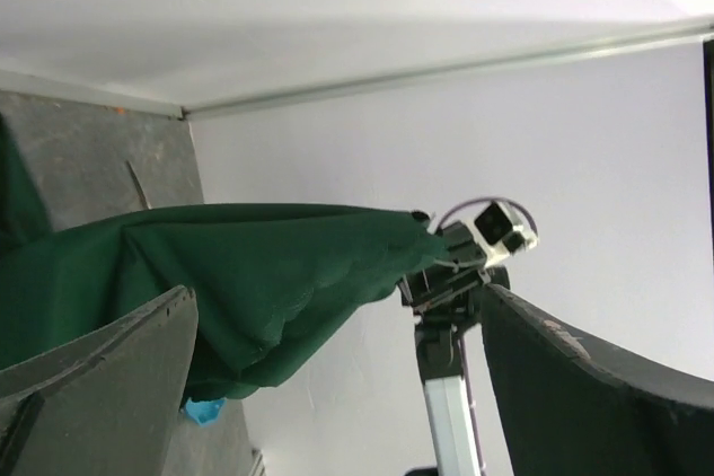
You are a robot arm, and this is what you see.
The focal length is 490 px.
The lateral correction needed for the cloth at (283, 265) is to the left.
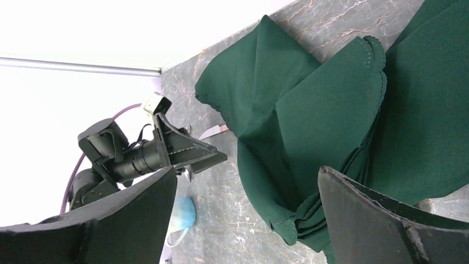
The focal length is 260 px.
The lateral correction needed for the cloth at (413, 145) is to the right.
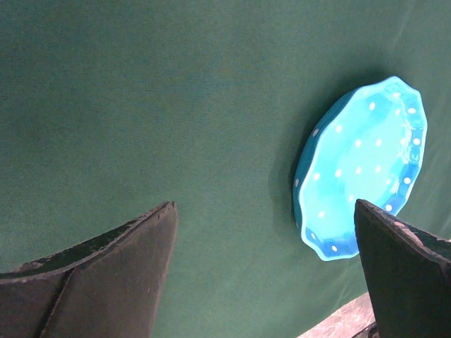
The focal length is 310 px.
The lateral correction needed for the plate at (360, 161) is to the right.
